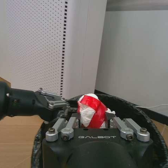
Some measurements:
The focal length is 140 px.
1. What's the depth of the surface at (58, 109) in this frame?
[A] 38.7 cm
[B] 26.3 cm
[C] 17.9 cm
[D] 56.9 cm
B
2. Estimate depth: the surface at (70, 23).
[A] 31.3 cm
[B] 58.4 cm
B
3. farther from camera: the surface at (159, 29) or the surface at (33, 17)?
[A] the surface at (159, 29)
[B] the surface at (33, 17)
A
